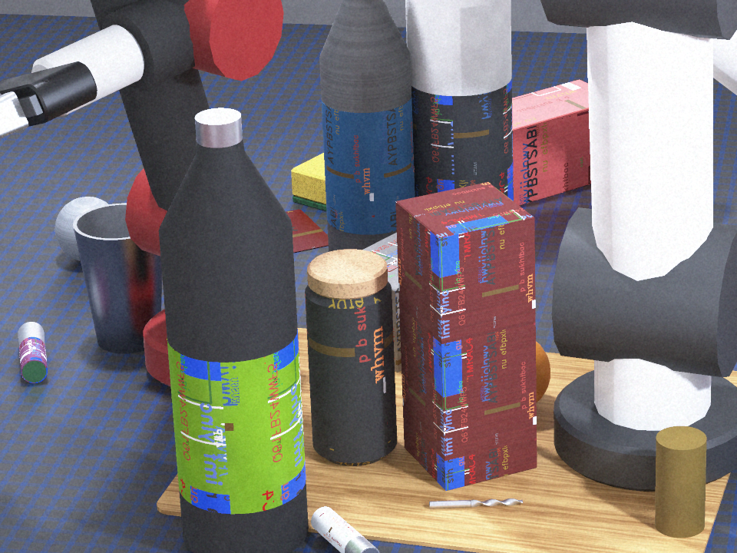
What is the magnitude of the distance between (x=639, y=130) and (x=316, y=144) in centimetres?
76.7

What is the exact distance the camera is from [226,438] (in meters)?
1.668

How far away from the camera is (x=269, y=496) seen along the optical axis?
1.693m

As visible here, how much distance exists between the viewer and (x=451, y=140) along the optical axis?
6.880 feet

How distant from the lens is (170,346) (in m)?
1.668

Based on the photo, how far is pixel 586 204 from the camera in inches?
88.70

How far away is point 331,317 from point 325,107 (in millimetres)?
356

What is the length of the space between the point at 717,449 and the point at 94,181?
79.0 cm

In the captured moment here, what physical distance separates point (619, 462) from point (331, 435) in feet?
0.690

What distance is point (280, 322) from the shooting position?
1650 millimetres

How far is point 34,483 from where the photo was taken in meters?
1.829

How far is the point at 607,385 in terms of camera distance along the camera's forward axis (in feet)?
5.884

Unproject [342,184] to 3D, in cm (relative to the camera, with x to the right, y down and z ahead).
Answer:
(-2.2, -7.7, 210.1)

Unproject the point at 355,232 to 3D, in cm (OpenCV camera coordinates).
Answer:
(-1.1, -3.7, 211.4)

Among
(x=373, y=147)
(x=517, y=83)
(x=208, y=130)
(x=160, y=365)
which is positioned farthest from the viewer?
(x=517, y=83)

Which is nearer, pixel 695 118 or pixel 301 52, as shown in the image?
pixel 695 118

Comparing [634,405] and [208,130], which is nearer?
[208,130]
